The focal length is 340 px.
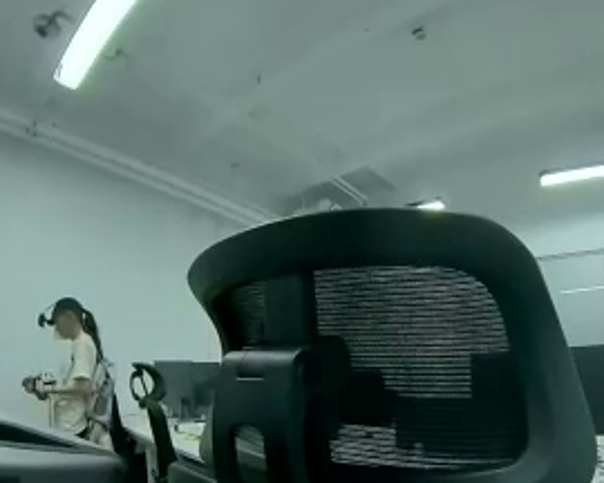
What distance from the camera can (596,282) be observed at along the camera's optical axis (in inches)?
96.72

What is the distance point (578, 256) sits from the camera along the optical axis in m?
2.671

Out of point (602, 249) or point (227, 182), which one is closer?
point (602, 249)

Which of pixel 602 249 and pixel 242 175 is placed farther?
pixel 242 175

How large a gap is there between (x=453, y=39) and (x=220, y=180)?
106.54 inches

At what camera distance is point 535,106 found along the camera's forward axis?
254.1 centimetres

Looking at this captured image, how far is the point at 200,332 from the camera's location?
343.3 centimetres

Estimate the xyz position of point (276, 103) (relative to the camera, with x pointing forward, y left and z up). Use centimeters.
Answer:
(322.4, 26.3, 123.5)

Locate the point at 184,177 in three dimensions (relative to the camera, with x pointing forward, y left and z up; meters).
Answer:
(3.353, 1.084, 0.602)

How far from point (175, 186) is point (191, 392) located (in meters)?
1.852

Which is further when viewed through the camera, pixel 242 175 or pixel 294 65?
pixel 242 175

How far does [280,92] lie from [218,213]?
1.491 meters

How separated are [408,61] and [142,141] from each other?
2527 mm

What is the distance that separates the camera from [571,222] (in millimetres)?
2839

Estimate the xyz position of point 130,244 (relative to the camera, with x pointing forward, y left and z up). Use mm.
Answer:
(3222, 1564, 24)

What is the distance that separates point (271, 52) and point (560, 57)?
2.175 m

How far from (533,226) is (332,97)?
7.848ft

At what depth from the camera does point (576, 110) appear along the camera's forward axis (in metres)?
2.552

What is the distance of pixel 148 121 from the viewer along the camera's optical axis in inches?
133.32

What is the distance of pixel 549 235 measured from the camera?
2957 millimetres

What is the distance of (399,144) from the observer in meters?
3.373
